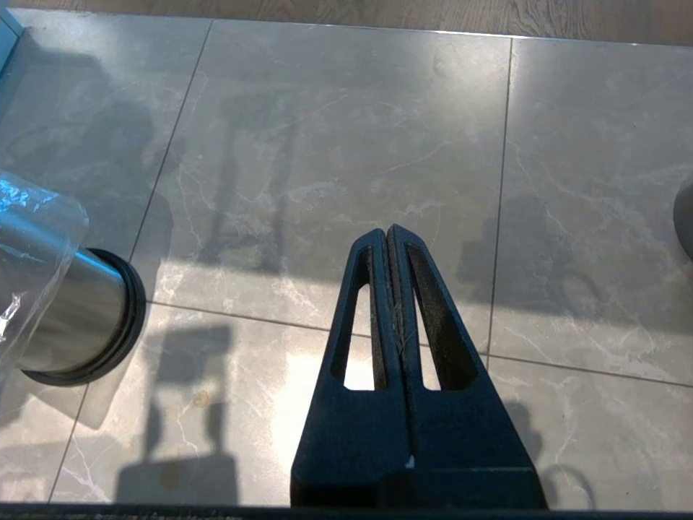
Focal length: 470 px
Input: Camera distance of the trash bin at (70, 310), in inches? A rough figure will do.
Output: Estimated at 24 in.
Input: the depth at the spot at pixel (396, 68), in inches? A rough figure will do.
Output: 33 in or so.
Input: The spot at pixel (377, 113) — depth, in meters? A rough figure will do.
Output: The camera is 0.82 m from the spot at pixel (377, 113).
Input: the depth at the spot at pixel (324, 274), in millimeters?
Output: It's 728 mm away.
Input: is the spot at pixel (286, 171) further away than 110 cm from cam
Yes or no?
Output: No
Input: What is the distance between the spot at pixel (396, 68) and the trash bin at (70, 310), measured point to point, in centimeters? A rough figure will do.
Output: Best guess: 66 cm.
